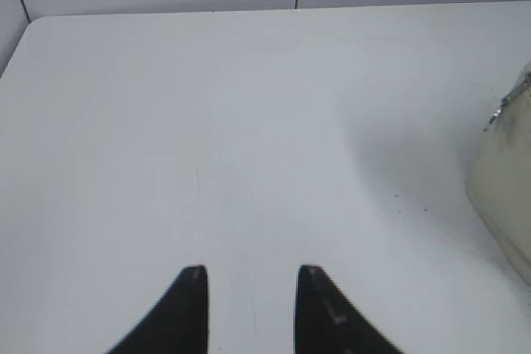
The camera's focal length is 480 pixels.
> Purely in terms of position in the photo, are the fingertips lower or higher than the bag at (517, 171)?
The fingertips are lower in the photo.
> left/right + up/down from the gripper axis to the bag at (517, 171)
You'd move 20.9 centimetres right and 6.0 centimetres down.
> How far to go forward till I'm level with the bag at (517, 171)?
25.2 centimetres.
